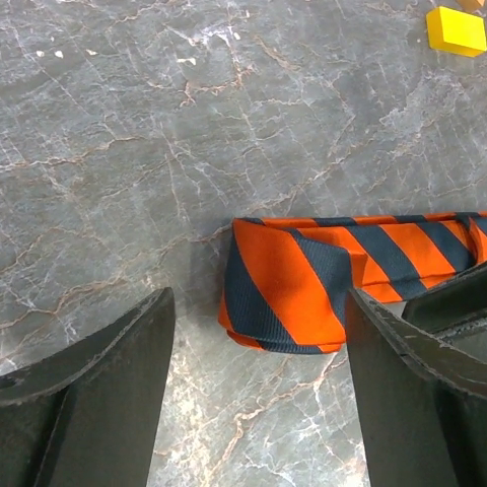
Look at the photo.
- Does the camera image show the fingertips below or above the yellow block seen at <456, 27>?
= below
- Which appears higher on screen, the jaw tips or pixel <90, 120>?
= pixel <90, 120>
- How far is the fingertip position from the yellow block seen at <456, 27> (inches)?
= 10.6
